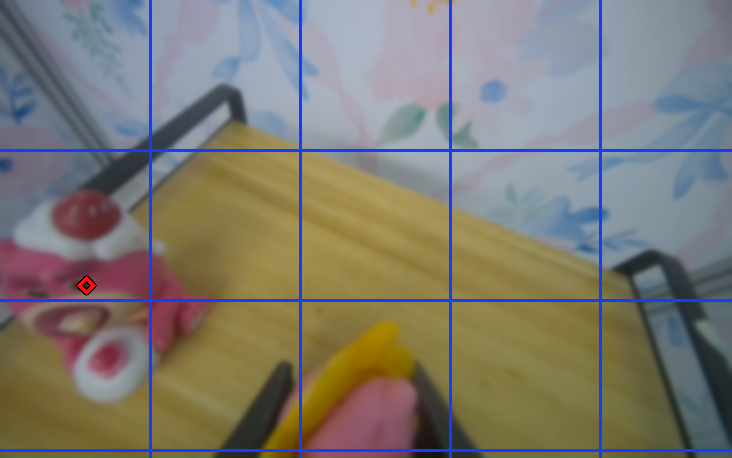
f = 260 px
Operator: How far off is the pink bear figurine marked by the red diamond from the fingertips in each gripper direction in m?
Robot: 0.070 m left, 0.042 m up and 0.004 m back.
